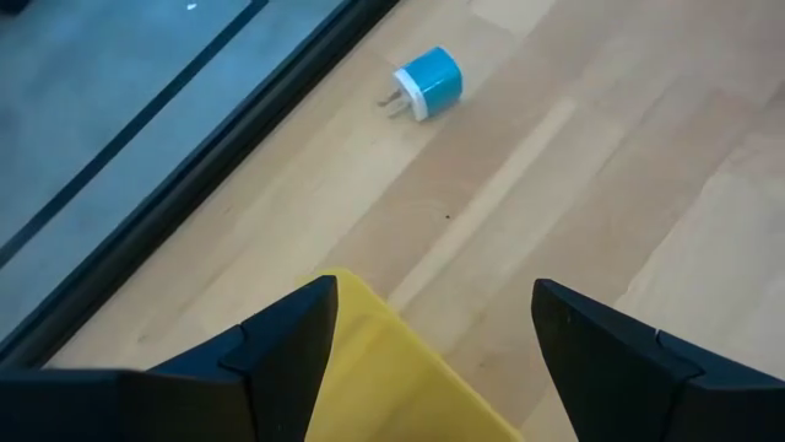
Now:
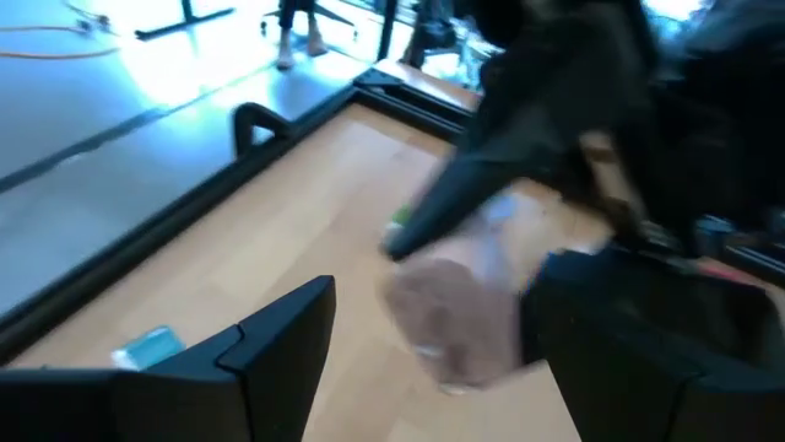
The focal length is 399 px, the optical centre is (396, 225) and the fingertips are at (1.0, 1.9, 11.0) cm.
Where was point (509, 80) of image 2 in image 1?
out of view
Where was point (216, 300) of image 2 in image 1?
[482, 29]
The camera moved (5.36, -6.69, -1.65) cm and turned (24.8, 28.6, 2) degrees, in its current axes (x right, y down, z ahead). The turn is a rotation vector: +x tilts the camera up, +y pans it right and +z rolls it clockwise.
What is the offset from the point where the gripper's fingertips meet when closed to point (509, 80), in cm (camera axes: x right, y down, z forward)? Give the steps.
Match in image 1: out of view, so can't triangulate
Depth by eye ≈ 12.3 cm
Right of the camera = (x − centre x) × depth ÷ focal length = (509 − 396) × 12.3 ÷ 399 = 3.5 cm
Down from the camera = (y − centre y) × depth ÷ focal length = (80 − 225) × 12.3 ÷ 399 = -4.5 cm
Offset = (right, down, depth) − fingertips = (3.5, -4.5, 12.3) − (1.0, 1.9, 11.0) = (2.5, -6.4, 1.3) cm
Would closing now pinch that exact spot? no
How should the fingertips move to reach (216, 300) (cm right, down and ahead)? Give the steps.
Match in image 1: (482, 29)
Lens distortion: small
Without the rotation = (482, 29) rotated by (-24.8, -28.6, -2) degrees = (273, 217)
Disparity in y = 217 − 300 = -83 px
Pixels from centre = 217 − 225 = -8 px
Depth = (focal length × move down − pixels from centre × move ahead) ÷ disparity = (399 × (-6.69) − (-8) × (-1.65)) ÷ (-83) = (-2669.31 − 13.2) ÷ (-83) = -2682.51 ÷ (-83) = 32.3 cm
Right of the camera = (x − centre x) × depth ÷ focal length = (216 − 396) × 32.3 ÷ 399 = -14.6 cm
Down from the camera = (y − centre y) × depth ÷ focal length = (300 − 225) × 32.3 ÷ 399 = 6.1 cm
Offset = (right, down, depth) − fingertips = (-14.6, 6.1, 32.3) − (1.0, 1.9, 11.0) = (-15.6, 4.2, 21.3) cm
Would closing now pinch that exact spot? no
